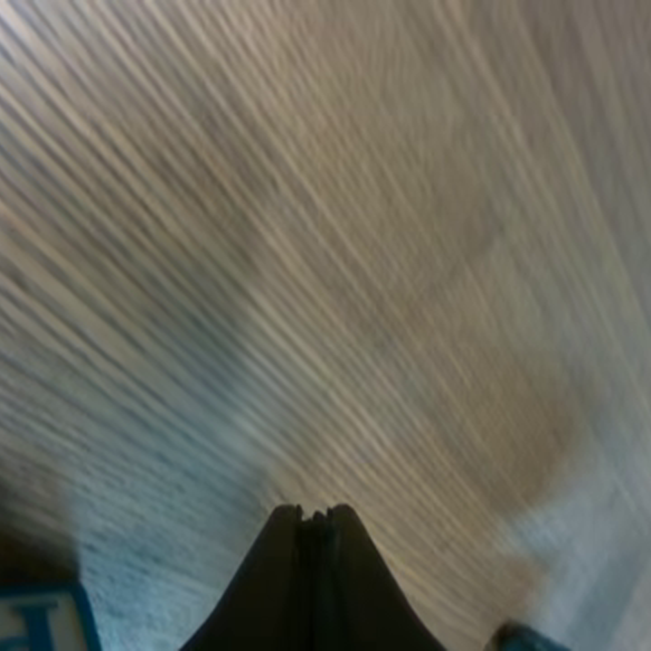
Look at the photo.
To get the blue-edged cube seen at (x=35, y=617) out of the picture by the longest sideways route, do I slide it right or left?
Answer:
Right
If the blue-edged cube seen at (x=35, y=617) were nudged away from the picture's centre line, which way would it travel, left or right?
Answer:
Left
